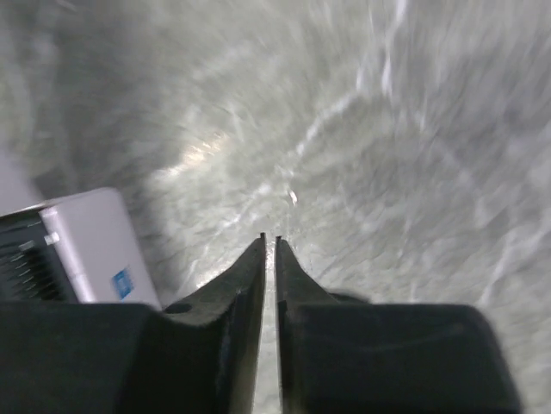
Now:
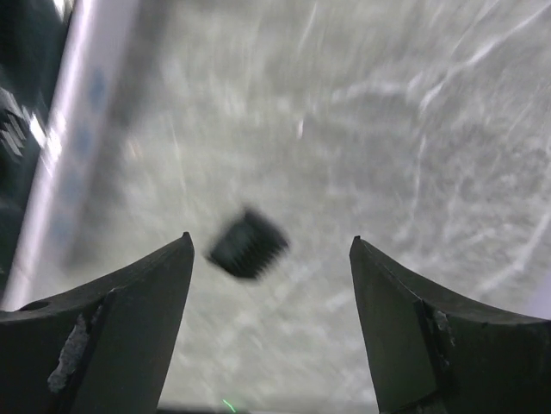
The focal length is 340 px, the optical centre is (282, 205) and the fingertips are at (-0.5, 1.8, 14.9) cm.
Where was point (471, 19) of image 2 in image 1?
out of view
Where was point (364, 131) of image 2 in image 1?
[352, 155]
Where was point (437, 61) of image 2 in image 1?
[365, 46]
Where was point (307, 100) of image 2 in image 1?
[281, 170]
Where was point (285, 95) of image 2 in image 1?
[261, 181]
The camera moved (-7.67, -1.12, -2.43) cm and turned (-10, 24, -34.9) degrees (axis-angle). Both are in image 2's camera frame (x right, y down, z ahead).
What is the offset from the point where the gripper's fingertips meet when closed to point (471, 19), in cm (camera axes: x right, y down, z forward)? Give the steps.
Same point in image 1: out of view, so can't triangulate
Depth ~ 21.4 cm
Right of the camera ~ 12.1 cm
Down from the camera ~ -11.8 cm
From the fingertips = (right, down, depth) - fingertips = (12.1, -11.8, 21.4) - (-0.5, 1.8, 14.9) = (12.6, -13.6, 6.5) cm
Between the fingers? no
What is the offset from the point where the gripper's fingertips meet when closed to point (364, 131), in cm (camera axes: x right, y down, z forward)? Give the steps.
Same point in image 1: (352, 155)
Lens distortion: small
Corrected for the turn = (352, 155) rotated by (10, -24, 34.9) degrees = (251, 104)
Parallax in x = 251 - 364 = -113 px
Pixels from centre = 251 - 282 = -31 px
Depth = (focal length * move right - pixels from centre * move ahead) / parallax = (340 * (-7.67) - (-31) * (-2.43)) / (-113) = (-2607.8 - 75.33) / (-113) = -2683.13 / (-113) = 23.7 cm
Right of the camera = (x - centre x) * depth / focal length = (364 - 282) * 23.7 / 340 = 5.7 cm
Down from the camera = (y - centre y) * depth / focal length = (131 - 205) * 23.7 / 340 = -5.2 cm
From the fingertips = (right, down, depth) - fingertips = (5.7, -5.2, 23.7) - (-0.5, 1.8, 14.9) = (6.2, -7.0, 8.8) cm
Between the fingers? no
